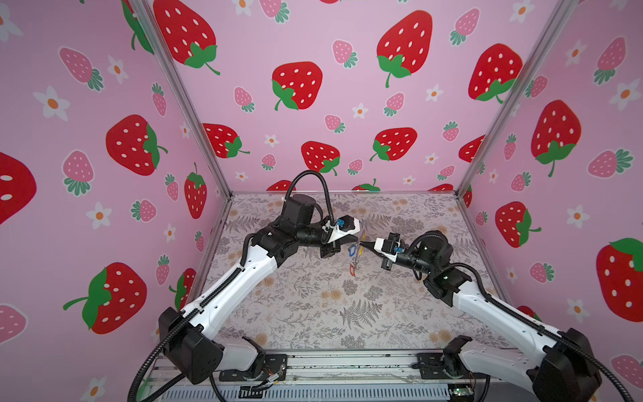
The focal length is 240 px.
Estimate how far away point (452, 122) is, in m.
0.994
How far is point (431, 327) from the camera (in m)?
0.835
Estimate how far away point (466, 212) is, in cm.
122.3
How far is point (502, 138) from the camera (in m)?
0.978
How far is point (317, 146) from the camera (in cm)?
108.0
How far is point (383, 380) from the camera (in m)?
0.741
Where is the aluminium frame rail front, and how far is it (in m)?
(406, 376), 0.751 m
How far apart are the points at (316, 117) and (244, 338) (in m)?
0.803
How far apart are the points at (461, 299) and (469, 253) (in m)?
0.561
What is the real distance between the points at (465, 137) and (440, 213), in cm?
34.7
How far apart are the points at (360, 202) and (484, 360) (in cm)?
77.9
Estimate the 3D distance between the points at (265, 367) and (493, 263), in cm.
97.3
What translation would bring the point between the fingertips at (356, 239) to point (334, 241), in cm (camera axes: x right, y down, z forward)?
-6.1, -0.3, -7.5
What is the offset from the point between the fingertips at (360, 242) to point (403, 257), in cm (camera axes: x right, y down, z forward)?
10.4, 3.1, -6.1
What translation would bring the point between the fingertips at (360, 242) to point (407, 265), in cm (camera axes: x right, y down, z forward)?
11.7, 5.4, -5.6
